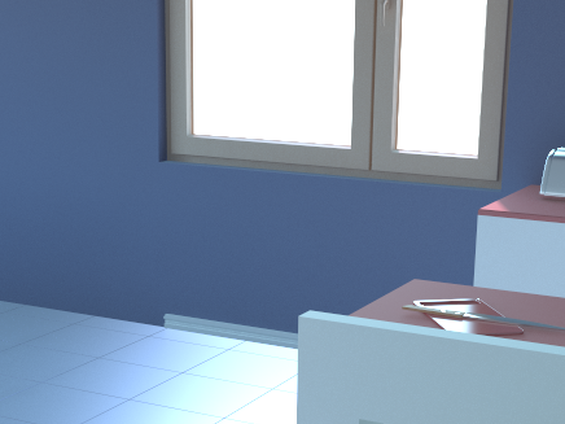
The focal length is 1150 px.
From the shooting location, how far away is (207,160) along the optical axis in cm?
481

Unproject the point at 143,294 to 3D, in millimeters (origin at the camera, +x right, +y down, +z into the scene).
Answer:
(-606, 362, 4993)

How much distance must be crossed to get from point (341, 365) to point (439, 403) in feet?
0.65

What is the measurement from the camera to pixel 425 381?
2023mm

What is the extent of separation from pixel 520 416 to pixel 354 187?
100 inches

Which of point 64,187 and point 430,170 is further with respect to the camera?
point 64,187

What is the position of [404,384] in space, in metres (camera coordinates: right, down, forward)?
(0.22, 0.31, 2.04)

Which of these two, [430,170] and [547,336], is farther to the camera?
[430,170]

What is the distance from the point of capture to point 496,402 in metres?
1.97

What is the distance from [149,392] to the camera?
13.5 feet

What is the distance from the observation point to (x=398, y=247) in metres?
4.41

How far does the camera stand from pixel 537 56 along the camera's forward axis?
13.3 feet

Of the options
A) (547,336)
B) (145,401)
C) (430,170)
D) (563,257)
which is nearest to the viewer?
(547,336)

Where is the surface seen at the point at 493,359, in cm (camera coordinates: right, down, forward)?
(36, 25, 196)

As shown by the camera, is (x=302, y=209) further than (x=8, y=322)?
No

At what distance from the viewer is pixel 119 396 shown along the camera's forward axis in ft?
13.3

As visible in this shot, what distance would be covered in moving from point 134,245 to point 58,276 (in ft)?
1.48

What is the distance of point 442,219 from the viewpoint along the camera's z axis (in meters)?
4.31

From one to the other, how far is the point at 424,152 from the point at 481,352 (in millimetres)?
2450

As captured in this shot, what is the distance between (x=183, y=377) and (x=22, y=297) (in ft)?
4.40

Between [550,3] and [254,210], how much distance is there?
4.63 feet

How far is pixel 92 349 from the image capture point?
15.2ft

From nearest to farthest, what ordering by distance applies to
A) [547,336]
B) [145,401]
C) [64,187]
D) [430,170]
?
[547,336] → [145,401] → [430,170] → [64,187]
